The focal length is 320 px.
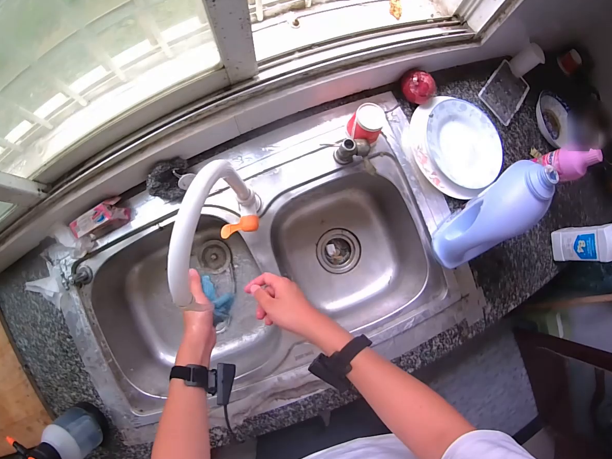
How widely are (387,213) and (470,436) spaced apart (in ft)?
1.777

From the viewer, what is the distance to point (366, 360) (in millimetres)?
401

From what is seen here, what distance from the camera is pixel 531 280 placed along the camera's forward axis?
63.7 cm

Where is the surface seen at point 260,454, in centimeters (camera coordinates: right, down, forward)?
(-9.2, 52.2, 60.2)

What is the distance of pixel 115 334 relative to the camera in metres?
0.609

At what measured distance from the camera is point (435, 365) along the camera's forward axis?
1.373m

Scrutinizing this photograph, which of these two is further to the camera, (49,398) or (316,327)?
(49,398)

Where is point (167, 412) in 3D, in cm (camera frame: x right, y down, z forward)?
(-18.6, 25.3, 35.7)

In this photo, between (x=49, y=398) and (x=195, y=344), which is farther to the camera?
(x=49, y=398)

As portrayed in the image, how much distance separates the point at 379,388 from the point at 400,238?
0.435 metres

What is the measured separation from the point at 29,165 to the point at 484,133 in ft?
3.341

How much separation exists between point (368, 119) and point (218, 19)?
0.312 metres

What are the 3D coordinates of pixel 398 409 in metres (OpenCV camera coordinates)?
(0.125, 0.227, 0.352)

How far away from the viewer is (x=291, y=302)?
462mm

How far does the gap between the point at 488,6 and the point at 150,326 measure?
1.127 metres

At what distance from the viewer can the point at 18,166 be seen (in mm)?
484

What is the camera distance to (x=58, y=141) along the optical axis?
1.703ft

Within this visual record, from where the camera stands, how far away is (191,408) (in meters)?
0.373

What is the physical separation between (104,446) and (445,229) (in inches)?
36.50

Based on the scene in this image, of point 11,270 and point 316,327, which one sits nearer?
point 316,327

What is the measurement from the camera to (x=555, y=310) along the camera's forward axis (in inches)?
44.87
